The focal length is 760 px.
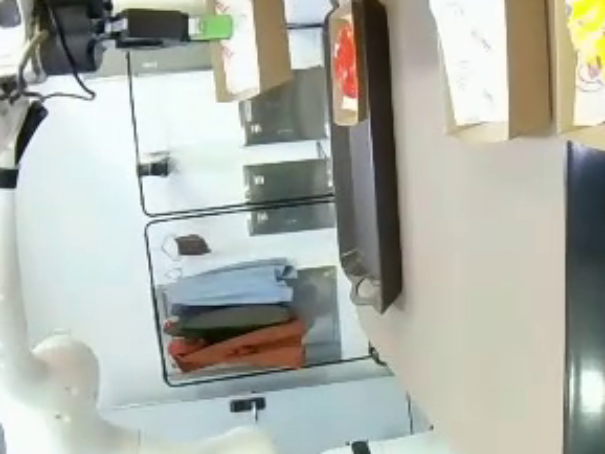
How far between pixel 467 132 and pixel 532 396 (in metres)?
0.200

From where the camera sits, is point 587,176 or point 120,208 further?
point 120,208

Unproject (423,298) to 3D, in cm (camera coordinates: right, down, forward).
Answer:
(12.8, 7.4, 79.0)

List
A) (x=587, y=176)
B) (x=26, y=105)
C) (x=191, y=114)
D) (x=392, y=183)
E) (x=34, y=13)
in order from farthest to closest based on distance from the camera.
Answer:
(x=191, y=114), (x=392, y=183), (x=26, y=105), (x=34, y=13), (x=587, y=176)

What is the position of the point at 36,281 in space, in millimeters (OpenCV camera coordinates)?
(-1482, 270, 4051)

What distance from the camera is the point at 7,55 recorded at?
64.9 centimetres

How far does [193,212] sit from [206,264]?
304 millimetres

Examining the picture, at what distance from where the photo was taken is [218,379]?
4.323 metres

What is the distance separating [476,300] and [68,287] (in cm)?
375.3

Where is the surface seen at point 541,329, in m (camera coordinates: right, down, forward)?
(0.163, 0.068, 0.497)

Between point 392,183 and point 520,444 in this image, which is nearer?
point 520,444

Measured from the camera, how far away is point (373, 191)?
2.843ft

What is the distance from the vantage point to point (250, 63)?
62.4 cm

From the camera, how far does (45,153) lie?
396.2cm

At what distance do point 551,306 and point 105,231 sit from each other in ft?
12.473

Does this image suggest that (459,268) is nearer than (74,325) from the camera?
Yes

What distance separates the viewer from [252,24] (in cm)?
60.7

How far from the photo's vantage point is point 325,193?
13.943 ft

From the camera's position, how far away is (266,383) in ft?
14.337

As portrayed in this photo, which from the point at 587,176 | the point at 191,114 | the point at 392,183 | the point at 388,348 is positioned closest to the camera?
the point at 587,176

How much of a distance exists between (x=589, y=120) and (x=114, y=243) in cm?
393.0

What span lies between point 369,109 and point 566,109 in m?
0.491

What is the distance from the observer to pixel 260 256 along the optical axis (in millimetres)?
4257
